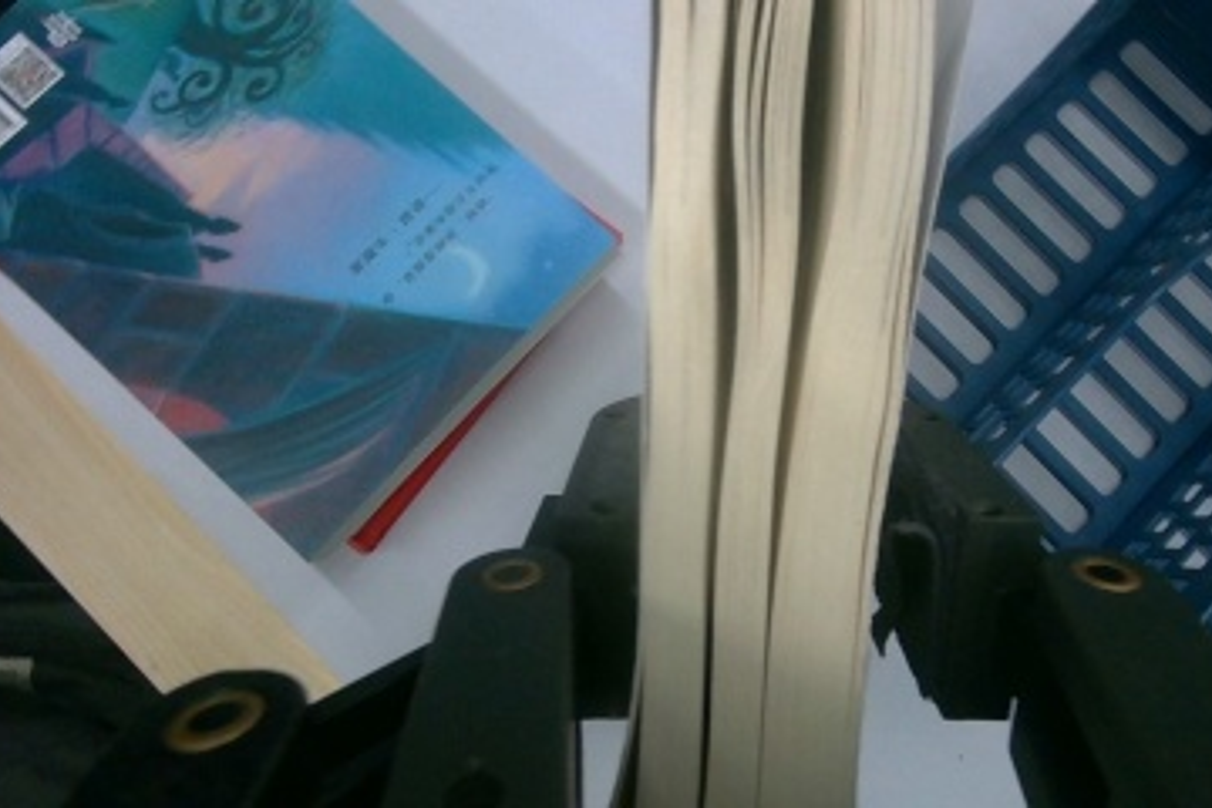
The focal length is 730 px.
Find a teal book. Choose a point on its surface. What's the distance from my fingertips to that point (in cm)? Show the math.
Where the fingertips would meet: at (753, 460), depth ≈ 11.2 cm
Teal book: at (287, 237), depth ≈ 28.0 cm
Forward = object depth − fingertip depth = 28.0 − 11.2 = 16.8 cm
Right of the fingertips ≈ -16.5 cm
Down from the fingertips ≈ -7.4 cm
Straight-line distance = √(forward² + right² + down²) = √(16.8² + (-16.5)² + (-7.4)²) = 24.7 cm
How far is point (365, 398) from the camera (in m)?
0.274
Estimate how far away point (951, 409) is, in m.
0.328
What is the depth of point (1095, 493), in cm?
32.5
